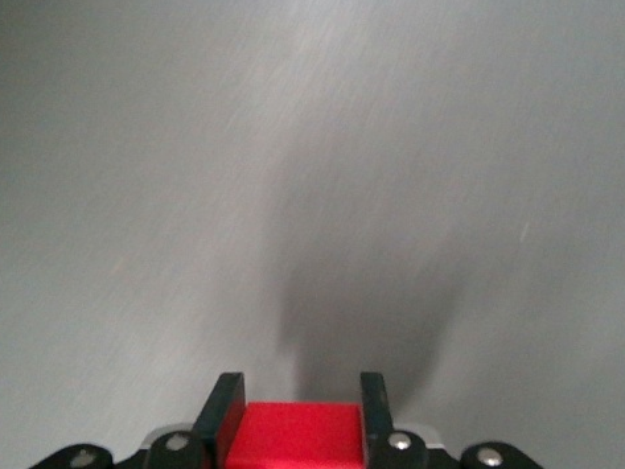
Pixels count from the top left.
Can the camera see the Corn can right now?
no
